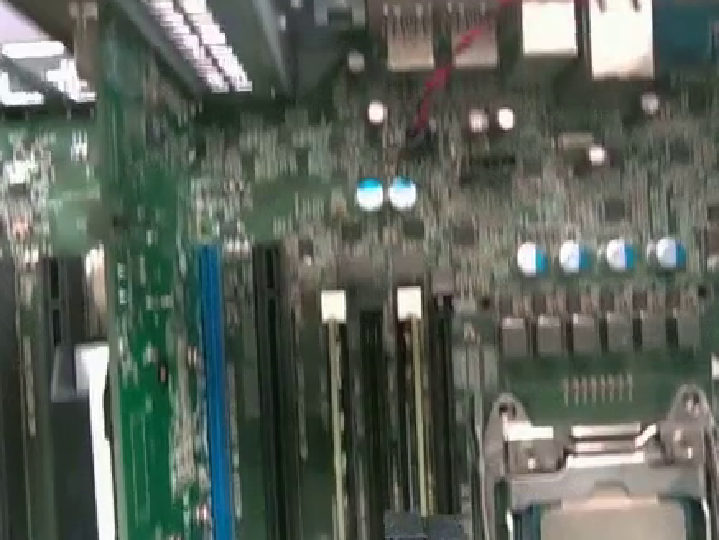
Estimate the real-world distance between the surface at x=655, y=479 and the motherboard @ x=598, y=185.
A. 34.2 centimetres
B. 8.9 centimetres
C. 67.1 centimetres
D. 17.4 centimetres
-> B
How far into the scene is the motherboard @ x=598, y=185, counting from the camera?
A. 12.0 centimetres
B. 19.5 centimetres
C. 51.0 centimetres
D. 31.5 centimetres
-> B
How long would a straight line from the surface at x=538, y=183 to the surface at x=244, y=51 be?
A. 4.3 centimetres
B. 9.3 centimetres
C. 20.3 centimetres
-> B
